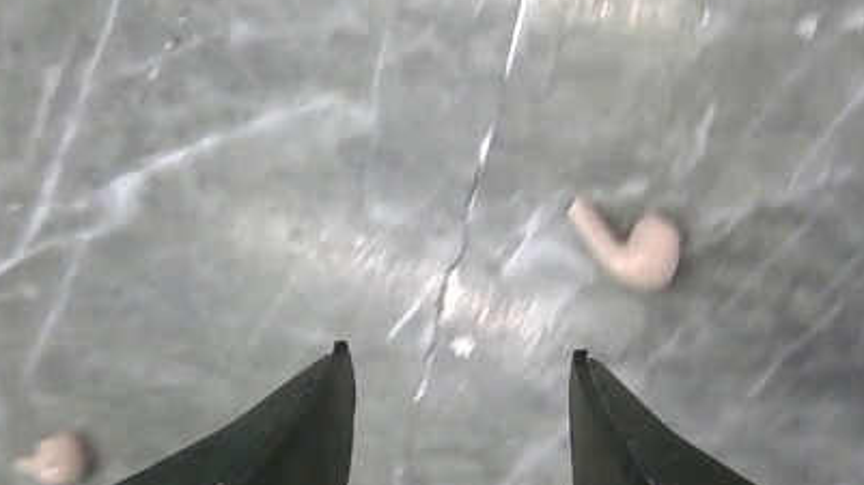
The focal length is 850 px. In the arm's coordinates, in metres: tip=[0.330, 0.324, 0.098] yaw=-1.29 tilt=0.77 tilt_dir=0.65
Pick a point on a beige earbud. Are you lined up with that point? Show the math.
Beige earbud: at (640, 259)
Spot straight below the gripper: (576, 290)
Error right in the picture ≈ 0.017 m
Error up in the picture ≈ 0.010 m
Picture right, in the arm's axes = (cos(yaw), sin(yaw)) = (cos(-1.29), sin(-1.29)) = (0.277, -0.961)
Picture up, in the arm's axes = (-sin(yaw), cos(yaw)) = (0.961, 0.277)
Move = error right * picture right + error up * picture up = 0.017 * (0.277, -0.961) + 0.010 * (0.961, 0.277) = (0.014, -0.014) m
Goal = tip + move = (0.330, 0.324) + (0.014, -0.014) = (0.344, 0.310) m
Distance to move = sqrt(0.014^2 + (-0.014)^2) = 0.01980 m
Lined up (within 0.02 m)? 0.01980 < 0.02, so yes
